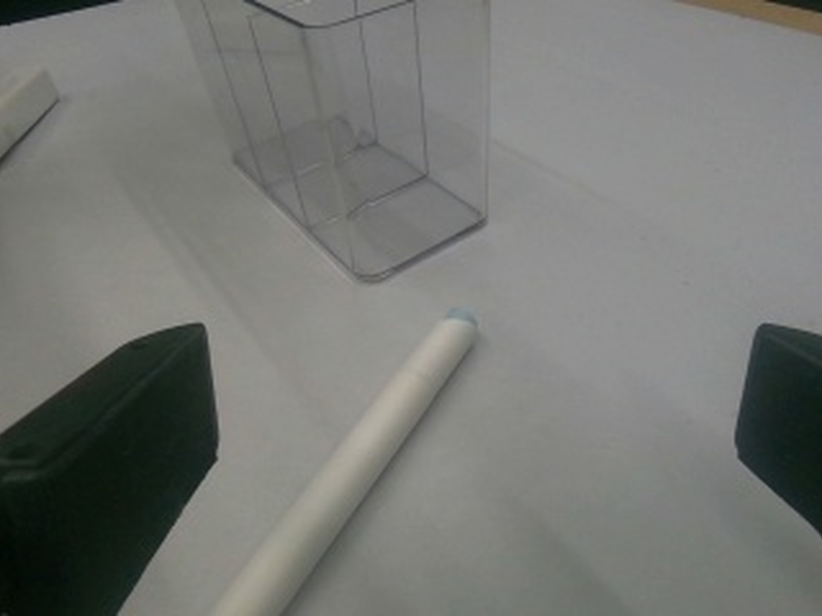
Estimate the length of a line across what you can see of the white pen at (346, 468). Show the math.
Physical size ≈ 1.2 cm
Edge pixels: (332, 457), (371, 487)
Size in the image = √((371 − 332)² + (487 − 457)²) = 49 px
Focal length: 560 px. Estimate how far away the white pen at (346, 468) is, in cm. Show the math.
Distance = focal length × physical size / size in the image = 560 × 1.2 / 49 = 13.7 cm
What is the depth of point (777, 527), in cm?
12.8
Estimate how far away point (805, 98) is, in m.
0.271
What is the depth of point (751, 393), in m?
0.083
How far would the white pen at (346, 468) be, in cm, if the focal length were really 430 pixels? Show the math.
Distance = focal length × physical size / size in the image = 430 × 1.2 / 49 = 10.5 cm
